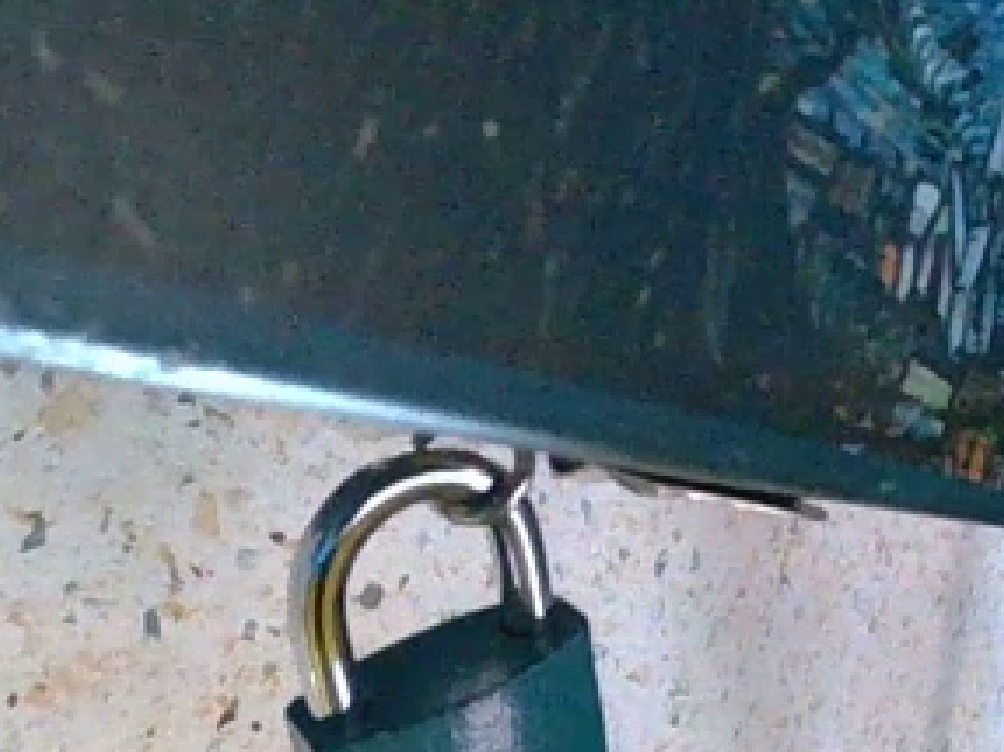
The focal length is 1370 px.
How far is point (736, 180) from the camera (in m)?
0.067
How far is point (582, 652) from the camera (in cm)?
10.5
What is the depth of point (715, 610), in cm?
22.5
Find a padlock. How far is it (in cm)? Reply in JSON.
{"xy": [446, 746], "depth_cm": 9.7}
